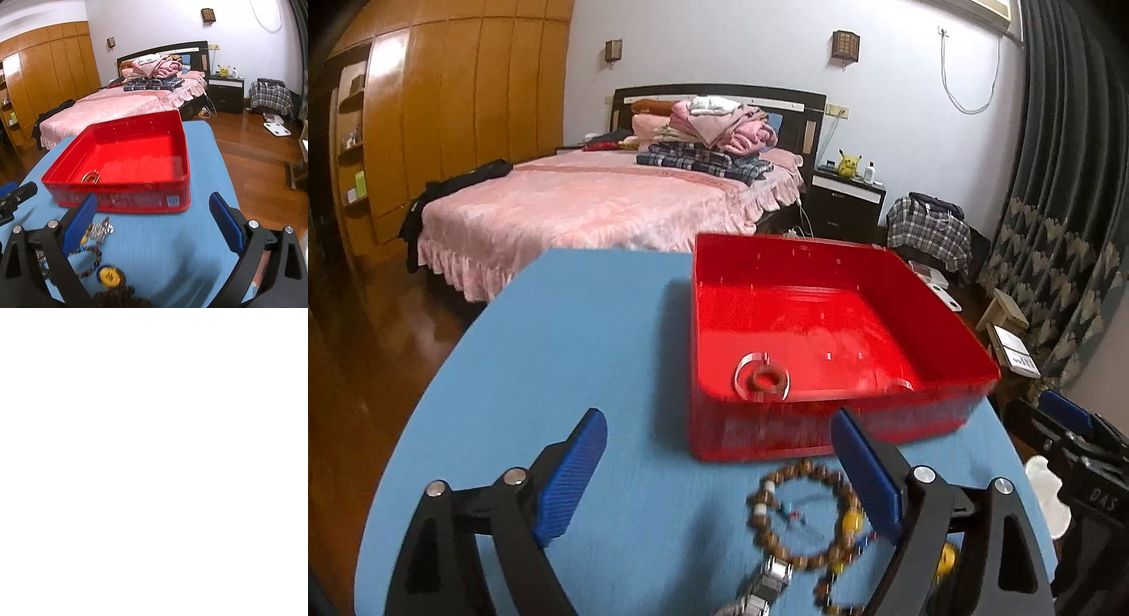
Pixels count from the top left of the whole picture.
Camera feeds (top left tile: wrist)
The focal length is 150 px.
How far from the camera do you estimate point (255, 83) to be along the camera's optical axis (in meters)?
1.399

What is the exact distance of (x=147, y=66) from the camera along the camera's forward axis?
119.4 cm

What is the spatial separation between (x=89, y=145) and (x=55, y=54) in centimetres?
344.7

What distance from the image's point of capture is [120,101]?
1105mm

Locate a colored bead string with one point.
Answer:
(89, 258)

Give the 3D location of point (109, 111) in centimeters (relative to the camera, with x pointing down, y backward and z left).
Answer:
(-28.0, -90.5, 29.3)

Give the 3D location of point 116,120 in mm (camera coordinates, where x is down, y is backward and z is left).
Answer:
(-87, -366, 97)

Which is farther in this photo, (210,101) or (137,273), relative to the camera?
(210,101)

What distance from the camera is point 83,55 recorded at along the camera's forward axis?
268.3cm

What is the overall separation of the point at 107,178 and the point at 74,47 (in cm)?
381.6

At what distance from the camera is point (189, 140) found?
13.95 inches

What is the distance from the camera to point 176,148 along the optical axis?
322 mm

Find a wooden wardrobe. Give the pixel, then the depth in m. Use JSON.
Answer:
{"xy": [42, 78], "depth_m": 2.085}

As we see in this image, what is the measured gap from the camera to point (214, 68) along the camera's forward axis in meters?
1.804

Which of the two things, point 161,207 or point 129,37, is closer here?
point 161,207

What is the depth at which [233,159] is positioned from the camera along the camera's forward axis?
1.006 meters

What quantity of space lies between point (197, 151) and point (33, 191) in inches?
12.46

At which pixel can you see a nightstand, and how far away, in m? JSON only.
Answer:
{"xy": [226, 92], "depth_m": 1.602}

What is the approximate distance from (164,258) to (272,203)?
0.855 m

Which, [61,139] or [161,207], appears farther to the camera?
[61,139]
